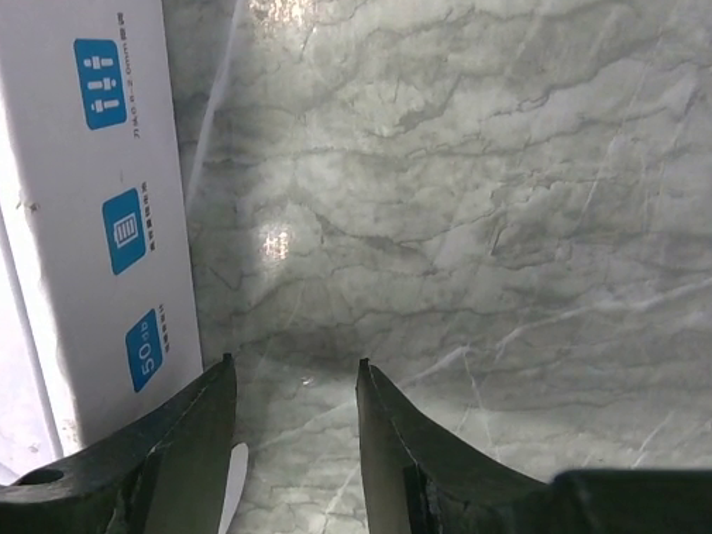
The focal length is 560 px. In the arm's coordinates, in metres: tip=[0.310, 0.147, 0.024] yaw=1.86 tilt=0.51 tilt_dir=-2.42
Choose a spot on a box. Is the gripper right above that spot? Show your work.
Box: at (26, 319)
Where the gripper would land: (305, 355)
Gap right in the picture ~ -0.035 m
Gap up in the picture ~ 0.036 m
Picture right, in the arm's axes = (cos(yaw), sin(yaw)) = (cos(1.86), sin(1.86)) = (-0.285, 0.958)
Picture up, in the arm's axes = (-sin(yaw), cos(yaw)) = (-0.958, -0.285)
Move = gap right * picture right + gap up * picture up = -0.035 * (-0.285, 0.958) + 0.036 * (-0.958, -0.285) = (-0.025, -0.044) m
New position = tip + move = (0.310, 0.147) + (-0.025, -0.044) = (0.285, 0.103) m
Length of the move = sqrt((-0.025)**2 + (-0.044)**2) = 0.051 m
Lined up (within 0.02 m)? 0.051 >= 0.02, so no
